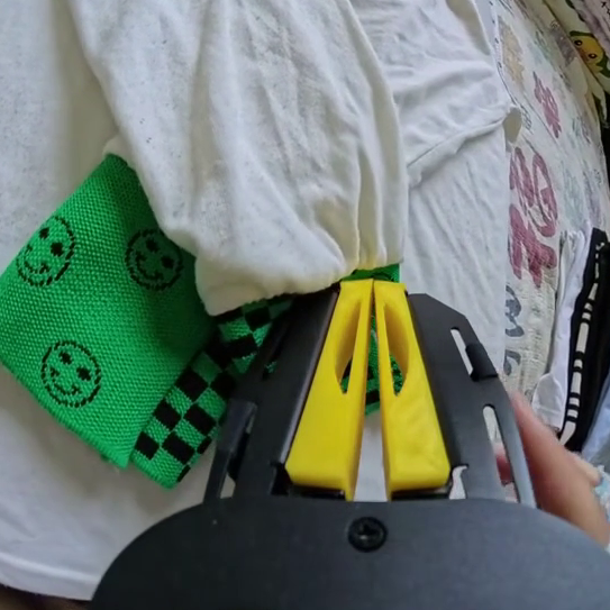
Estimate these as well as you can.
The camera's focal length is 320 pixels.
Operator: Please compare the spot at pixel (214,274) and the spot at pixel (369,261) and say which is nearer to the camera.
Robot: the spot at pixel (214,274)
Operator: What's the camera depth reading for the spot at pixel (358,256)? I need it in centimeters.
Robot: 17.9 centimetres
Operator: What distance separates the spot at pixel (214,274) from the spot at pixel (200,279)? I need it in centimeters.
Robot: 0.8 centimetres
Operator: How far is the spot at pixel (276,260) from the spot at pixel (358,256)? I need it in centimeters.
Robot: 5.8 centimetres
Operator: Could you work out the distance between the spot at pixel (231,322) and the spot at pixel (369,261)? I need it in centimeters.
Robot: 8.7 centimetres
